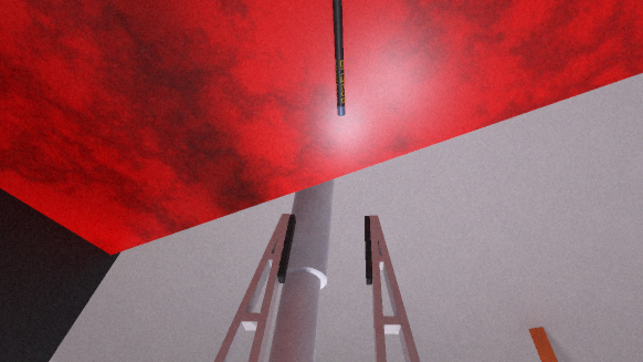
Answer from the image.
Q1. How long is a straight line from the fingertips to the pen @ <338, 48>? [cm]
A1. It measures 20.9 centimeters.

